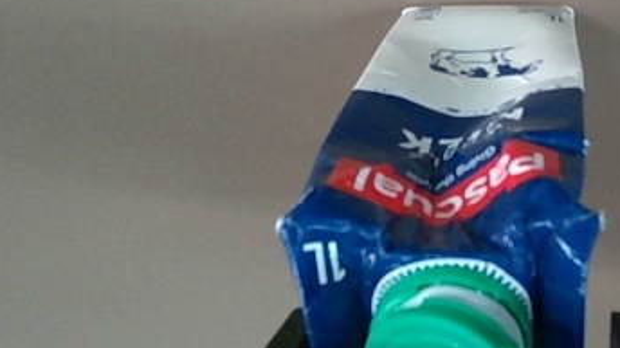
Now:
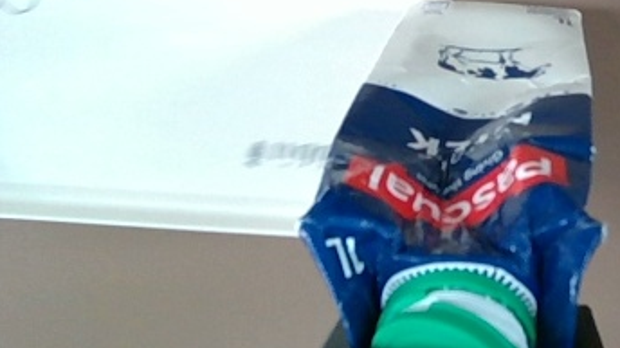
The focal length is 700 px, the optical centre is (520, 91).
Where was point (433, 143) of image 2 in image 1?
moved
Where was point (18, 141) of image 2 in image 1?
out of view
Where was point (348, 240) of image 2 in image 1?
moved
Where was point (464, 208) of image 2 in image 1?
moved
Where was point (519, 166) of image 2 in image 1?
moved
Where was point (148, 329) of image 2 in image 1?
out of view
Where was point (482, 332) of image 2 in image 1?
moved
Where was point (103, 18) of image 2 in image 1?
out of view
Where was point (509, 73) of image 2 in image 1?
moved
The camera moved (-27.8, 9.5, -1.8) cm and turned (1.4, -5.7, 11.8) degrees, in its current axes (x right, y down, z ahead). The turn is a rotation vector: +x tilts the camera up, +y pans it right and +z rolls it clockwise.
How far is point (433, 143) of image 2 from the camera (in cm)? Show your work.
Match in image 1: it moved, so can't triangulate
Depth by eye ≈ 16.2 cm
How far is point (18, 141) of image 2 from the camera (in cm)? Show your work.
Match in image 1: out of view, so can't triangulate
Depth by eye ≈ 40.4 cm
